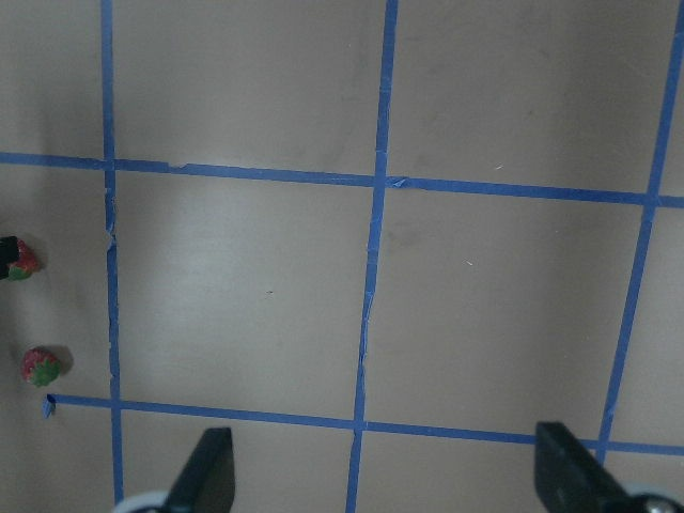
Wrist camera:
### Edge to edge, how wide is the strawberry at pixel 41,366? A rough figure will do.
3 cm.

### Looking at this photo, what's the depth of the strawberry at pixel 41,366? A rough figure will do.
47 cm.

